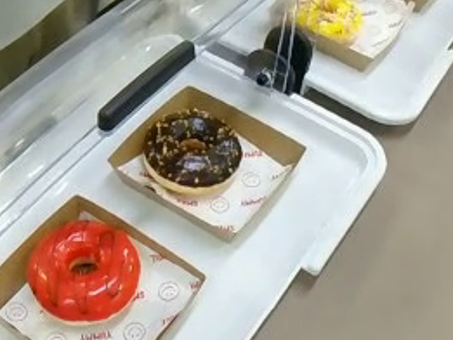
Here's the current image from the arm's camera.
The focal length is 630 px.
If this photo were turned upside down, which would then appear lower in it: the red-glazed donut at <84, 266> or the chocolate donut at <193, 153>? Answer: the chocolate donut
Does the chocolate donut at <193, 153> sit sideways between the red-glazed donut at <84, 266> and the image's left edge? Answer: no
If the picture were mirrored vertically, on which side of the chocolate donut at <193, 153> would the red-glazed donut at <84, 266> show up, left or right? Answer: left
